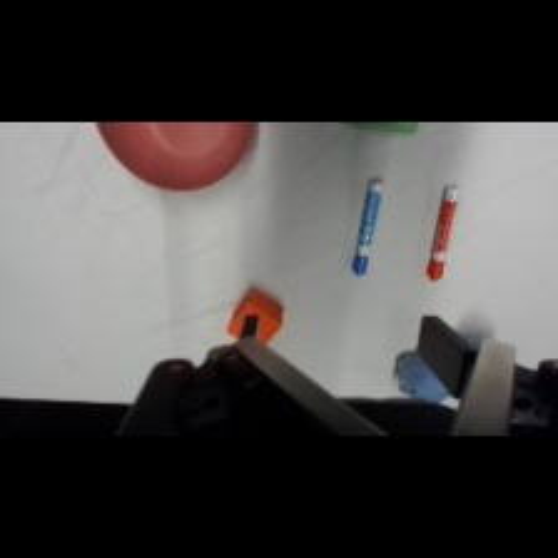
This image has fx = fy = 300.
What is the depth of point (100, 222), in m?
0.412
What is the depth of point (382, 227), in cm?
40.5
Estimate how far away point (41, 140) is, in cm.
37.9
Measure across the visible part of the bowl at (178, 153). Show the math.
Actual size ≈ 14.3 cm
Edge pixels: (115, 156), (245, 156)
Size in the image = 245 − 115 = 130 px
